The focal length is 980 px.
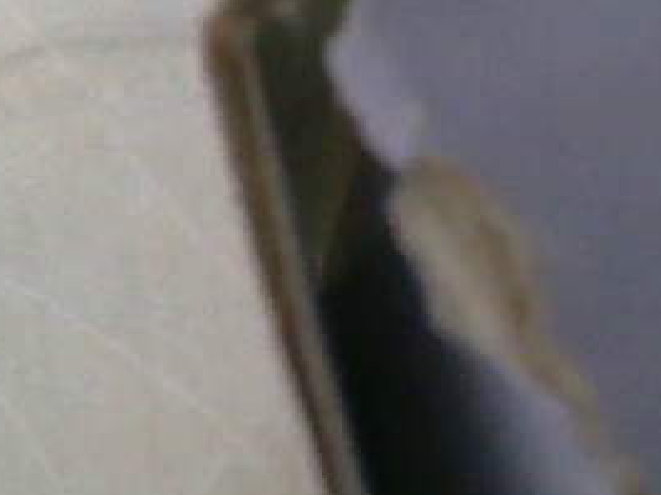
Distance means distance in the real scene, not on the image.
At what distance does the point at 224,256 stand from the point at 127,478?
3.7 centimetres

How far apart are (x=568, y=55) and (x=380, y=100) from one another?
0.034 metres

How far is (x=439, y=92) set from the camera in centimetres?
16.6

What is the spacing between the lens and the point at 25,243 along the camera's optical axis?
0.523 feet

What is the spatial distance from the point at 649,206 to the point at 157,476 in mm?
90

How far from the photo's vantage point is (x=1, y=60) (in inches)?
6.59

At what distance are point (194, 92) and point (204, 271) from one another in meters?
0.031

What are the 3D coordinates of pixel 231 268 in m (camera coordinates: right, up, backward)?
(-0.016, -0.003, -0.159)

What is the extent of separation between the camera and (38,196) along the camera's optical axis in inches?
6.36

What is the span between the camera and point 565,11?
170mm

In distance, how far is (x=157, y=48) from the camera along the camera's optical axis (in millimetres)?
168

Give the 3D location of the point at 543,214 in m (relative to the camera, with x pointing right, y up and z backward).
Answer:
(0.035, 0.006, -0.159)

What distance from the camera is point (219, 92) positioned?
166mm

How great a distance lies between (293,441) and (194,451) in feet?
0.050

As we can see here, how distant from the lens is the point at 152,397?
154 mm

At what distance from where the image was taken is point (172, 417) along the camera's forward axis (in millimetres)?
153

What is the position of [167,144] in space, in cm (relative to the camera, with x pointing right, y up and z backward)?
(-2.7, 1.7, -16.4)
